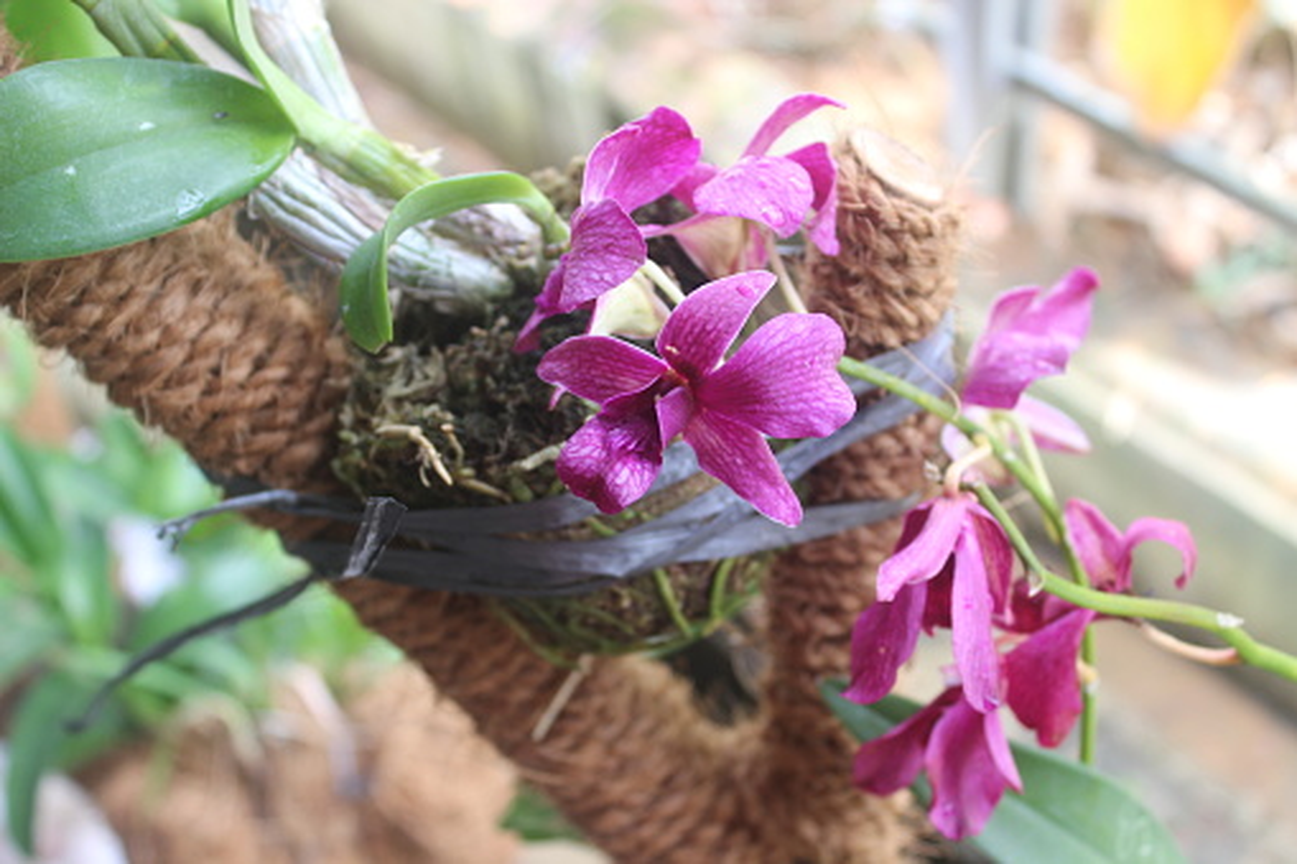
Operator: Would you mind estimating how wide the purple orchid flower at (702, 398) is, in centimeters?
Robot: ~5.3 centimeters
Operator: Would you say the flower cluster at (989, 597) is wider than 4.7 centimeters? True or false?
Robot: true
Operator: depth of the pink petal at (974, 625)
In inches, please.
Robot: ~15.7 inches
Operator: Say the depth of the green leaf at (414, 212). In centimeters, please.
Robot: ~38.7 centimeters
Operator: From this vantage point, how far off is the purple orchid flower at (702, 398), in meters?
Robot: ~0.375 meters
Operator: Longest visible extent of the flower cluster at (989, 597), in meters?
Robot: ~0.126 meters
